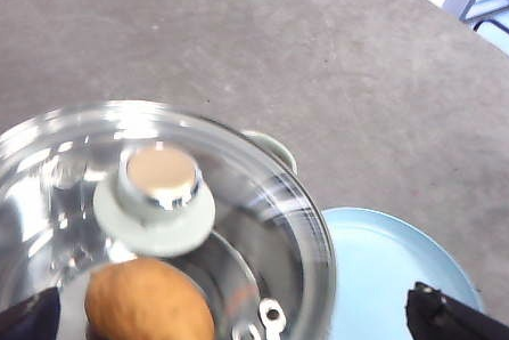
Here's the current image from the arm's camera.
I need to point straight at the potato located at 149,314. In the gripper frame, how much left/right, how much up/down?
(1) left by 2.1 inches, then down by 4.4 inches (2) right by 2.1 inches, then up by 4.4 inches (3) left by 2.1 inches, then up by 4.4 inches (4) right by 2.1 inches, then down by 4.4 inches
1

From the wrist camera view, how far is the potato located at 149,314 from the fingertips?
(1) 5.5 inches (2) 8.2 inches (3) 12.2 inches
2

